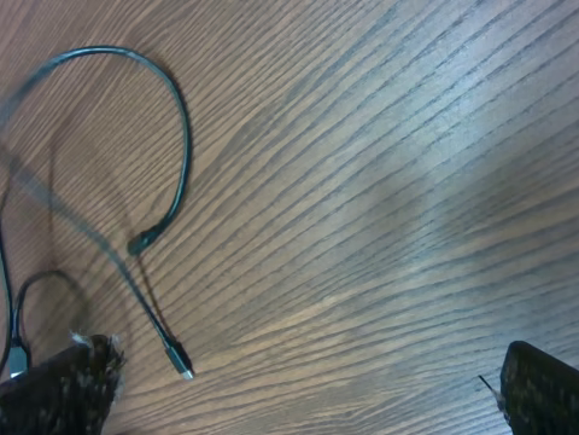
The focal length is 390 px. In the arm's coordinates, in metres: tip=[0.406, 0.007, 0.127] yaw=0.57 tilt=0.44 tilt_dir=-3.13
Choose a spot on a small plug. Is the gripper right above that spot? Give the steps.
Small plug: at (177, 355)
Where the gripper would land: (405, 233)
Error right in the image ~ -0.169 m
Error up in the image ~ -0.115 m
Image right, in the arm's axes = (cos(yaw), sin(yaw)) = (cos(0.57), sin(0.57)) = (0.842, 0.540)
Image up, in the arm's axes = (-sin(yaw), cos(yaw)) = (-0.540, 0.842)
Move = error right * image right + error up * image up = -0.169 * (0.842, 0.540) + (-0.115) * (-0.540, 0.842) = (-0.080, -0.188) m
Goal = tip + move = (0.406, 0.007) + (-0.080, -0.188) = (0.326, -0.181) m
Length of the move = sqrt((-0.080)**2 + (-0.188)**2) = 0.204 m
Lined up (within 0.02 m)? 0.204 >= 0.02, so no
